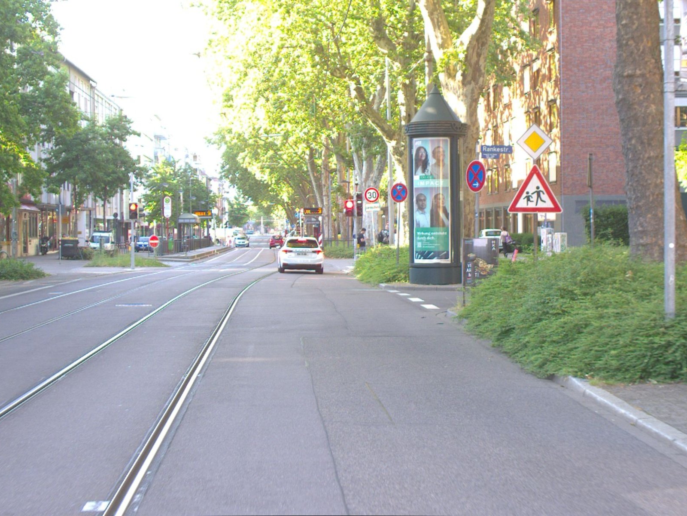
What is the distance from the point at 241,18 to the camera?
53.1 m

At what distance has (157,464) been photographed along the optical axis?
9516 millimetres

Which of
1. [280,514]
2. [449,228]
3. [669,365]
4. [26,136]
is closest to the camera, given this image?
[280,514]

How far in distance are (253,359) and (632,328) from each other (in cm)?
473

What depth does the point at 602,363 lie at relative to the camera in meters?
15.1

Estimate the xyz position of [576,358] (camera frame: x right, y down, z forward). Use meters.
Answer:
(2.49, 1.07, 15.77)

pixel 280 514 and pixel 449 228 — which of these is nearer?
pixel 280 514

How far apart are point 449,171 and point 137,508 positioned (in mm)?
32300

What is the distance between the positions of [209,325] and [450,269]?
55.6ft

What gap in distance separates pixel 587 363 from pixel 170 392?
440cm

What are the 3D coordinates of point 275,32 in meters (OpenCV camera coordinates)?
(-2.24, -7.41, 48.54)

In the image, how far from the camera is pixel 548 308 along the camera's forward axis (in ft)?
57.0

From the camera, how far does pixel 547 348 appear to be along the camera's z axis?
16.9 metres

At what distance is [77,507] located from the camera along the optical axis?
8.15 meters

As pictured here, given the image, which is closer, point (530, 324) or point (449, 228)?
point (530, 324)

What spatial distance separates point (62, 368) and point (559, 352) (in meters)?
5.50

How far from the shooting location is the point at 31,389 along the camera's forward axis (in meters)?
14.3

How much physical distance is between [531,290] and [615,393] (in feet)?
19.2

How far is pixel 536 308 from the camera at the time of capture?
17.4 meters

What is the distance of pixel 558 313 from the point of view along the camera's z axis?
17252 mm

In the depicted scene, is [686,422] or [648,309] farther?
[648,309]

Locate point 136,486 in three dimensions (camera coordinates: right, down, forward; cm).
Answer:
(-126, 138, 893)

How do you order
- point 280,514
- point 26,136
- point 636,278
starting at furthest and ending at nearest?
point 26,136 → point 636,278 → point 280,514
